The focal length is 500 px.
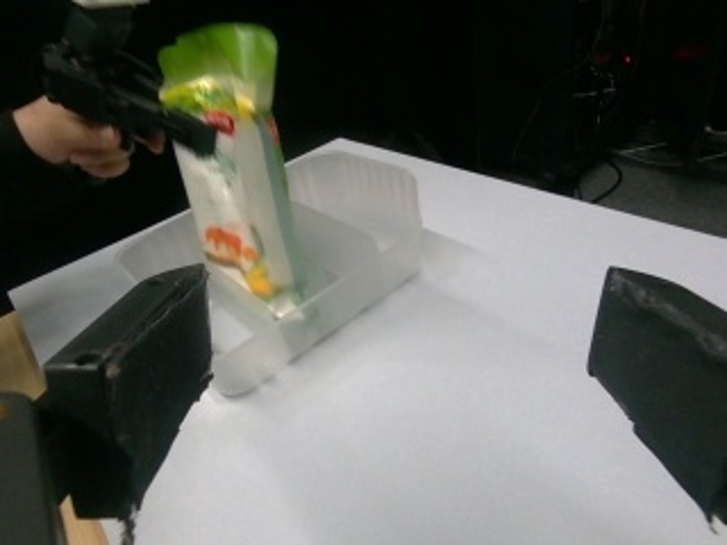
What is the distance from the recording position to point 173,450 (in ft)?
1.118

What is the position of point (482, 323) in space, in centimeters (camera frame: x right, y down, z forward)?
(9.4, 4.1, 39.4)

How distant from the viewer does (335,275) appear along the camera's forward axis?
1.530ft

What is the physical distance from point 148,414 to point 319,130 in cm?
156.4

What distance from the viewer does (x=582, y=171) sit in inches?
72.79

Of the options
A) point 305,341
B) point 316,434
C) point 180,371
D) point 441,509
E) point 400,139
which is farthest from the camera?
point 400,139

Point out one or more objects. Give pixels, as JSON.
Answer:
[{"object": "translucent plastic container", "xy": [371, 228]}]

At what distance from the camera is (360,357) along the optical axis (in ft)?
1.263

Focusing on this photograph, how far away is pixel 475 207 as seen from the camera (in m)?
0.542

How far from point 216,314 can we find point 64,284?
230mm

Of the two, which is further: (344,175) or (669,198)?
(669,198)

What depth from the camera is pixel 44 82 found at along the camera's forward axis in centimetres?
35.4

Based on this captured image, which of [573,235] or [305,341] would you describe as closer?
[305,341]

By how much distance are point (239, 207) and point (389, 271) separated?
0.137 meters

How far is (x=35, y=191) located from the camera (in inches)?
15.38

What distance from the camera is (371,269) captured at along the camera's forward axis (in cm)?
40.3

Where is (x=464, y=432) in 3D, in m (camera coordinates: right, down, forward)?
(0.064, 0.102, 0.316)

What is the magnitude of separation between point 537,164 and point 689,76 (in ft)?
2.046
